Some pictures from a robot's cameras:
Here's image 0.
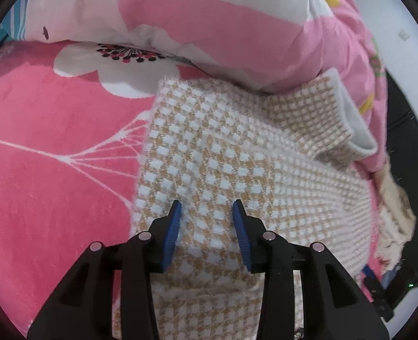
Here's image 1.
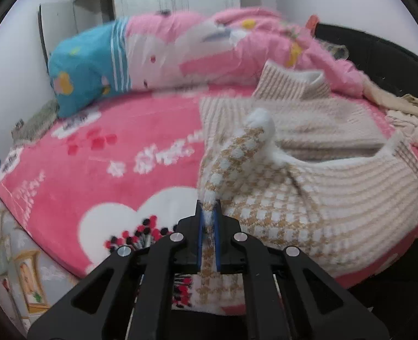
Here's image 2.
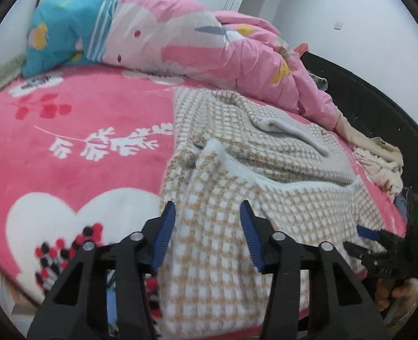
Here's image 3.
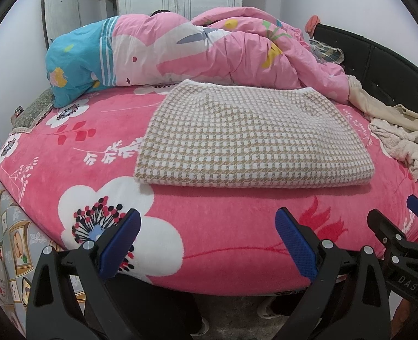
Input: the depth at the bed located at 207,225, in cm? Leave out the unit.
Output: 22.5
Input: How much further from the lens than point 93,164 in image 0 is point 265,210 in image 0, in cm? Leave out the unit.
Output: 2.8
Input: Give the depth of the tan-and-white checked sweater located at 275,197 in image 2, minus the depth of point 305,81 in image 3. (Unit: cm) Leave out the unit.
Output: -30.2
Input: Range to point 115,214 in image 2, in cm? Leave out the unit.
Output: 13.2
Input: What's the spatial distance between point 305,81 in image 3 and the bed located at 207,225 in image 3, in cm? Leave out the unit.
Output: 59.6
